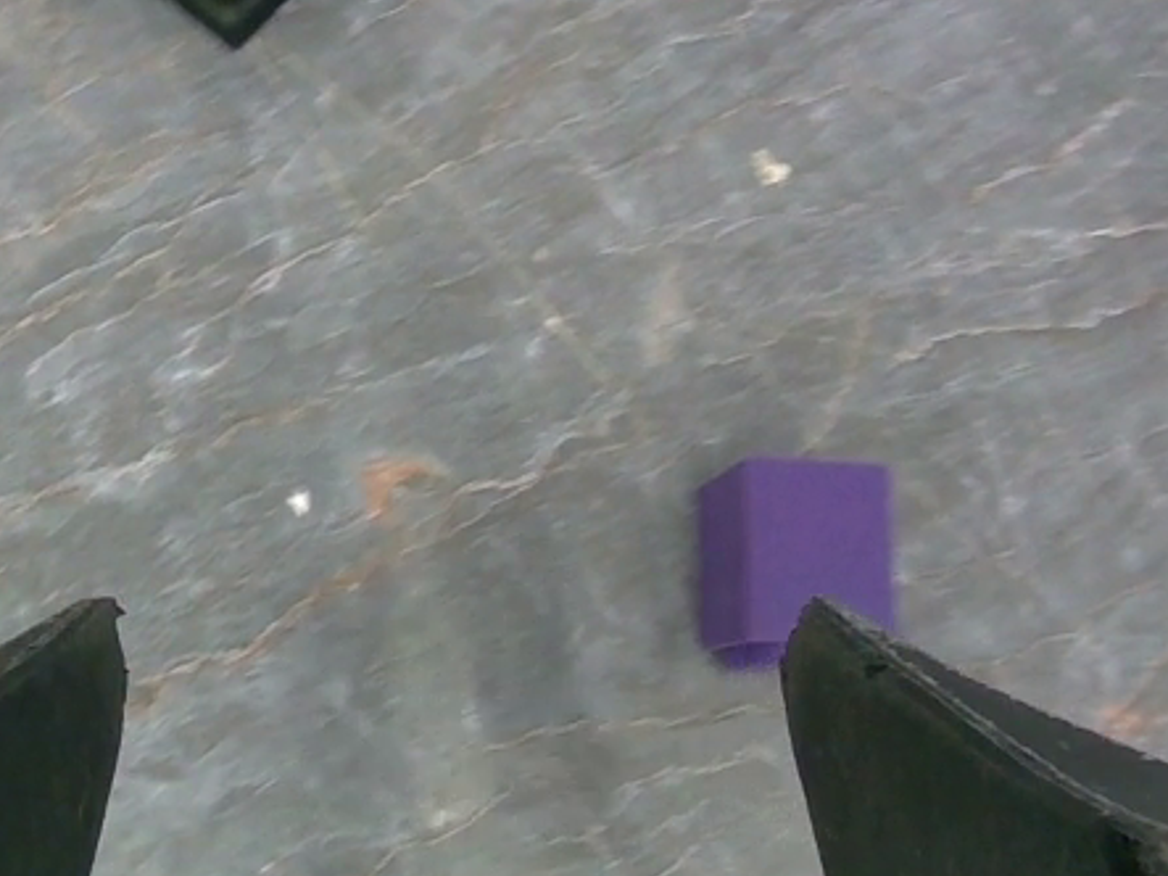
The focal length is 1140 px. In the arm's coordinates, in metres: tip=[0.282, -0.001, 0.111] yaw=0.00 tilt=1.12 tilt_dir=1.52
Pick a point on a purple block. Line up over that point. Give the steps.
Purple block: at (794, 515)
Spot straight below the gripper: (401, 676)
Error right in the image ≈ 0.078 m
Error up in the image ≈ 0.031 m
Image right, in the arm's axes = (cos(yaw), sin(yaw)) = (cos(0.00), sin(0.00)) = (1.000, 0.000)
Image up, in the arm's axes = (-sin(yaw), cos(yaw)) = (0.000, 1.000)
Move = error right * image right + error up * image up = 0.078 * (1.000, 0.000) + 0.031 * (0.000, 1.000) = (0.078, 0.031) m
Target = tip + move = (0.282, -0.001) + (0.078, 0.031) = (0.360, 0.030) m
Distance to move = sqrt(0.078^2 + 0.031^2) = 0.084 m
Lined up before the move (within 0.02 m)? 0.084 >= 0.02, so no
